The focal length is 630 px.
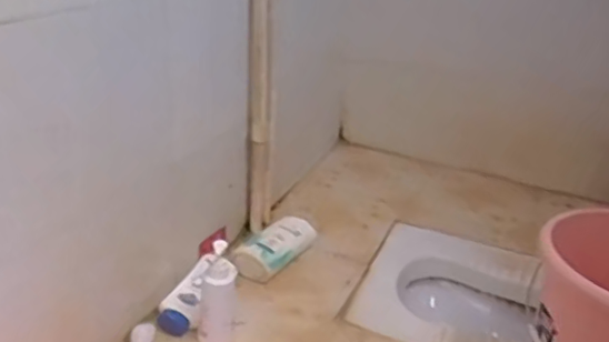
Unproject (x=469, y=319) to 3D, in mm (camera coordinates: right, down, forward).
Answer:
(359, 323, 1365)

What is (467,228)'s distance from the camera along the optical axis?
1.520 metres

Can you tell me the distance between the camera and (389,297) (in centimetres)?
127.0

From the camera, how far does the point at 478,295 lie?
138.6cm

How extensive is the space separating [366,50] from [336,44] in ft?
0.269

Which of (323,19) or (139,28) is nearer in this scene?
(139,28)

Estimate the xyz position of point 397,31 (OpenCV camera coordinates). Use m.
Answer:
(0.219, -0.329, 1.476)

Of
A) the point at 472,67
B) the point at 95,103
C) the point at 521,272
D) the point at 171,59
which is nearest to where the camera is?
the point at 95,103

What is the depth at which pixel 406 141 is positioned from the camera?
1848 millimetres

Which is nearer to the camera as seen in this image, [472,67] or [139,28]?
[139,28]

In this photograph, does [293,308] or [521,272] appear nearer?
[293,308]

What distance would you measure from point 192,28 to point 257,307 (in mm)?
526

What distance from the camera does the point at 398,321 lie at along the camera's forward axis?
1191 millimetres

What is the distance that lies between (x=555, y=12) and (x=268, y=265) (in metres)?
0.746

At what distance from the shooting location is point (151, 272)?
1.118 m

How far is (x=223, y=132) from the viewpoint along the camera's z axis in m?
1.227

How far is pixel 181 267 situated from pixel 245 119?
325 millimetres

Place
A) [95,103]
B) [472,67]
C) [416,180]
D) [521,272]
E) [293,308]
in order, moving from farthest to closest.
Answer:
[416,180], [472,67], [521,272], [293,308], [95,103]

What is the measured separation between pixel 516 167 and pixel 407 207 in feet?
1.426

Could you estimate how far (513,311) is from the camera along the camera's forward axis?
1345mm

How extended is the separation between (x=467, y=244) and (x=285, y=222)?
43.0 cm

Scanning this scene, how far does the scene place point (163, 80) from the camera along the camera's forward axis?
107.4 cm

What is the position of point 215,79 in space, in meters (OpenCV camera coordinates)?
(-0.168, -0.172, 1.174)
